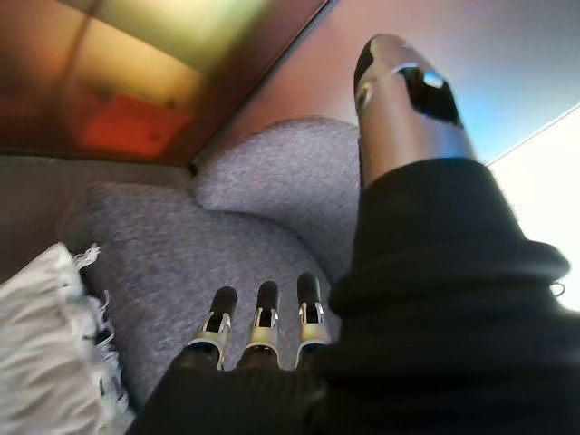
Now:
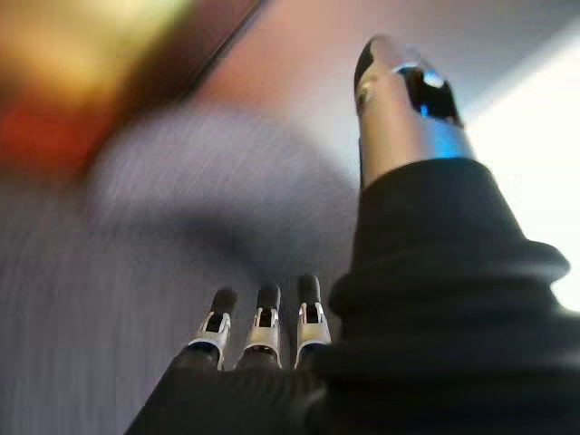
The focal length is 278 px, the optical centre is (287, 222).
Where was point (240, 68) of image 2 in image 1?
[303, 71]
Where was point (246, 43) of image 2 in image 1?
[310, 47]
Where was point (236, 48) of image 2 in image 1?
[299, 51]
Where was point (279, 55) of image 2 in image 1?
[344, 59]
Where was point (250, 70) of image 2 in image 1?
[313, 73]
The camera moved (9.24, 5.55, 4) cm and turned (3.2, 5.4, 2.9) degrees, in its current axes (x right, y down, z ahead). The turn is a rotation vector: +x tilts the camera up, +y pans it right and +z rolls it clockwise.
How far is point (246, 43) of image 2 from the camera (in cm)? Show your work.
In image 1: (310, 47)
Lens distortion: small
With the camera's turn undone = (310, 47) rotated by (-3.2, -5.4, -2.9) degrees = (275, 68)
Parallax in x = 275 - 246 = 29 px
Pixels from centre = 275 - 287 = -12 px
Depth = (focal length · move right - pixels from centre · move ahead) / parallax = (278 · 9.24 - (-12) · 4) / 29 = (2568.72 - (-48)) / 29 = 2616.72 / 29 = 90.2 cm
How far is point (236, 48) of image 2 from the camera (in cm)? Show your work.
In image 1: (299, 51)
Lens distortion: small
With the camera's turn undone = (299, 51) rotated by (-3.2, -5.4, -2.9) degrees = (265, 72)
Parallax in x = 265 - 236 = 29 px
Pixels from centre = 265 - 287 = -22 px
Depth = (focal length · move right - pixels from centre · move ahead) / parallax = (278 · 9.24 - (-22) · 4) / 29 = (2568.72 - (-88)) / 29 = 2656.72 / 29 = 91.6 cm
